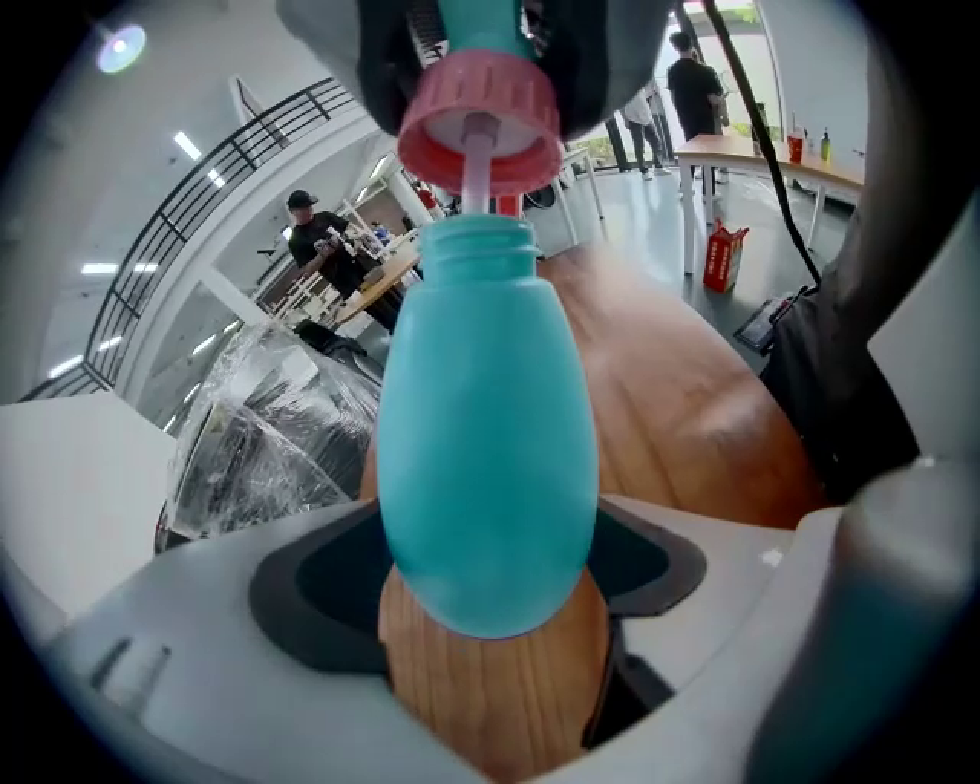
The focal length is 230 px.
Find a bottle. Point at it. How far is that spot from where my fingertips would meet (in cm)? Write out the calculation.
Where the fingertips would meet: at (505, 491), depth ≈ 11.0 cm
Bottle: at (487, 455), depth ≈ 4.9 cm
Forward = object depth − fingertip depth = 4.9 − 11.0 = -6.1 cm
Right of the fingertips ≈ -0.8 cm
Down from the fingertips ≈ -3.8 cm
Total distance = √(forward² + right² + down²) = √((-6.1)² + (-0.8)² + (-3.8)²) = 7.2 cm
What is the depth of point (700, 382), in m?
0.207
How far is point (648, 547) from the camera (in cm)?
4.3
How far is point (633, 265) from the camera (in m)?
0.358
